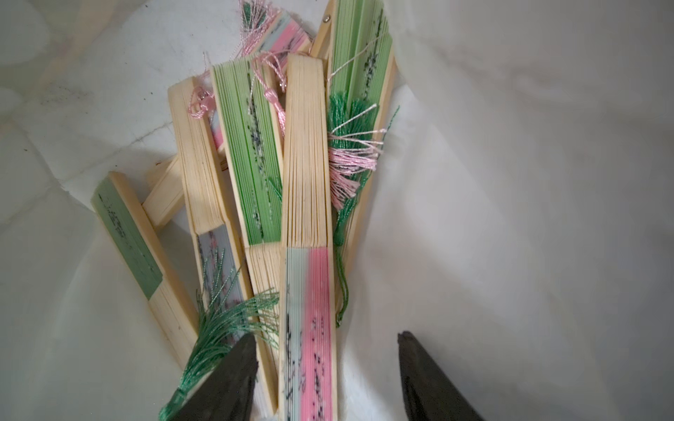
Less than 200mm between the lens and the spot at pixel <201, 88>? -> Yes.
Is the spot at pixel <207, 393> at less than 50mm from the camera? -> No.
Has the spot at pixel <312, 246> got more than 200mm of space between it and the camera? -> No.
Let me know whether the spot at pixel <149, 213> is farther from the camera than 60mm. -> Yes.
How far off is the spot at pixel <170, 262> from whoever took this picture? Tell me briefly. -> Close to 148mm.
what is distance of the spot at pixel <209, 160> to the camera
Tell me briefly. -> Estimated at 135mm.
